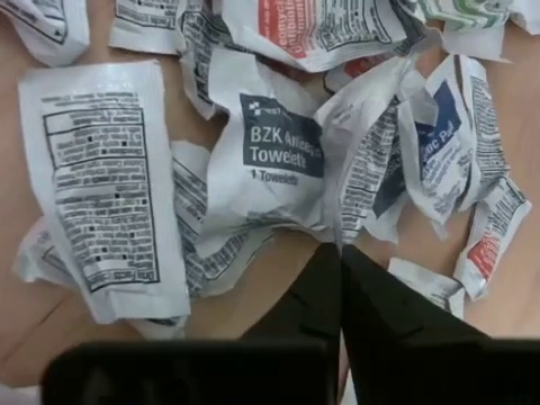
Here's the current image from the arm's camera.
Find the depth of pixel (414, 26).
11.9 cm
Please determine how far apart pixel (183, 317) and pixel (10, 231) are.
4.5 cm
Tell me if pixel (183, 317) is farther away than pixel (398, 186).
no
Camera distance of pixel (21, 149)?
9.0 cm
